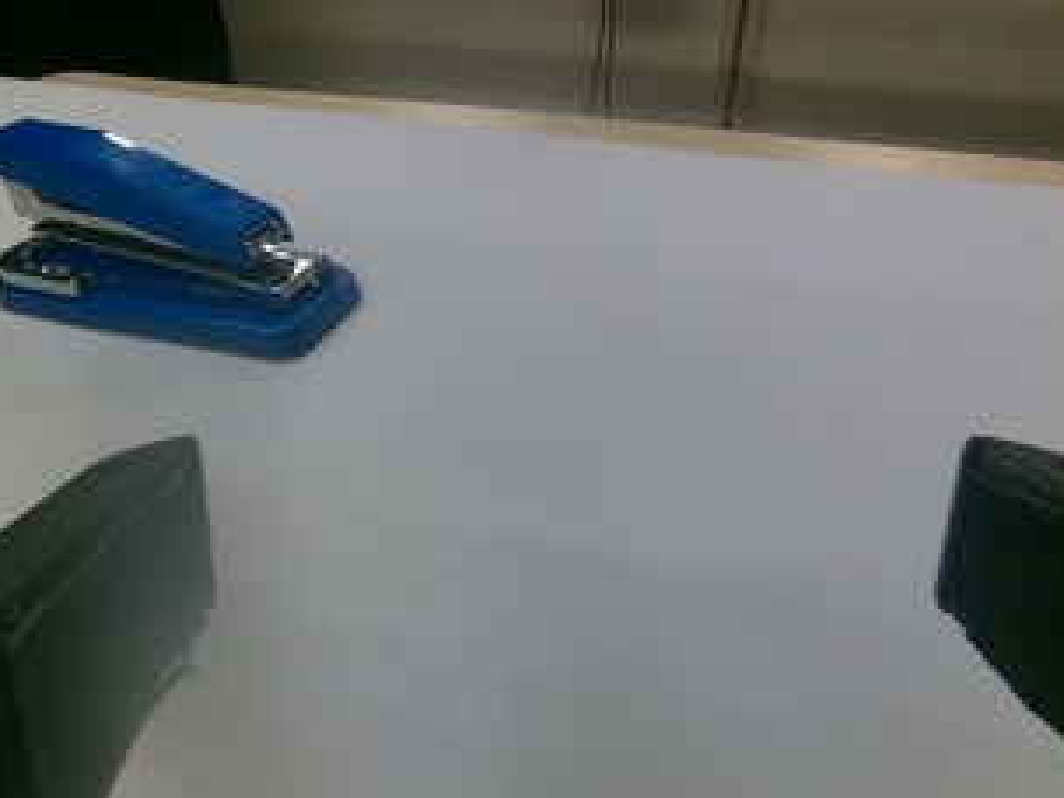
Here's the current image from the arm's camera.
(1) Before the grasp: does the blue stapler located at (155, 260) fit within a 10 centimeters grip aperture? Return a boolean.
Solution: true
